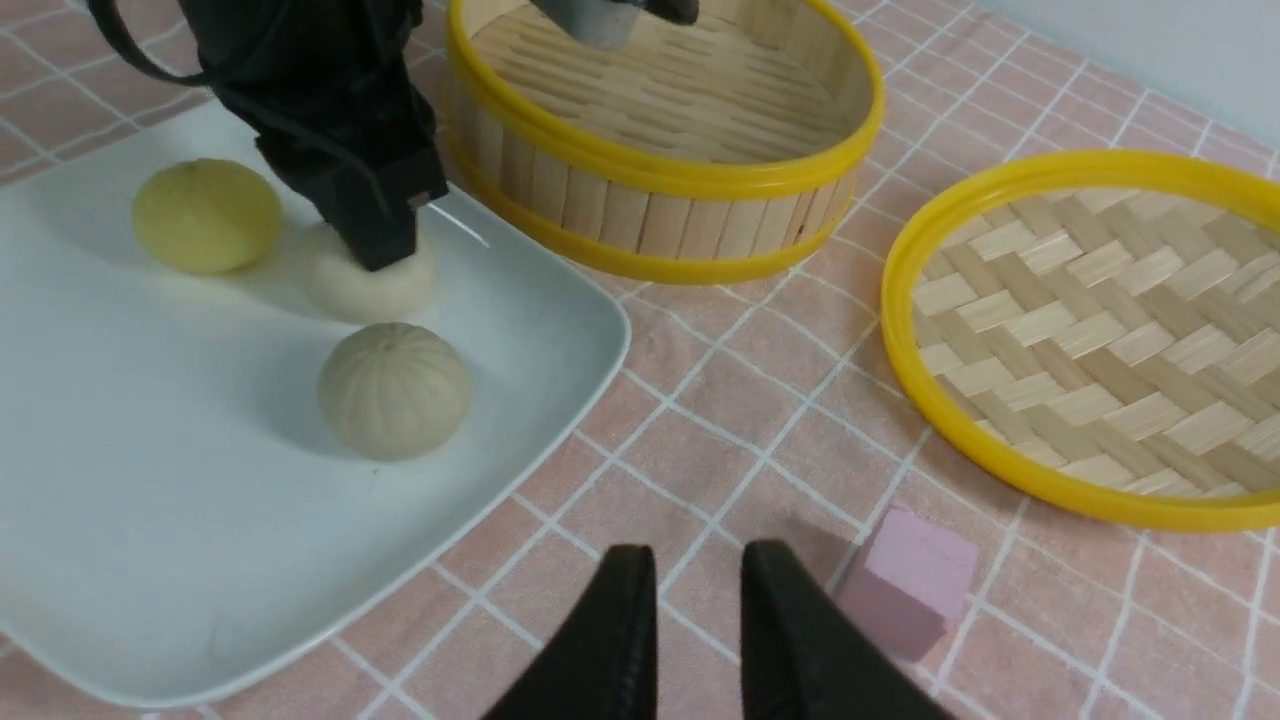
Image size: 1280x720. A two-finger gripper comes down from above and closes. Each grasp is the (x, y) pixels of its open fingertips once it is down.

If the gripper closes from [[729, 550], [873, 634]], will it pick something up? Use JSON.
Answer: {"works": false, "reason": "finger_hits_object"}

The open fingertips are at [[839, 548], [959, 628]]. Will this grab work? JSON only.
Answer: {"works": true}

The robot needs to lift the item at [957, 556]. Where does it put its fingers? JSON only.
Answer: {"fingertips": [[826, 548], [969, 635]]}

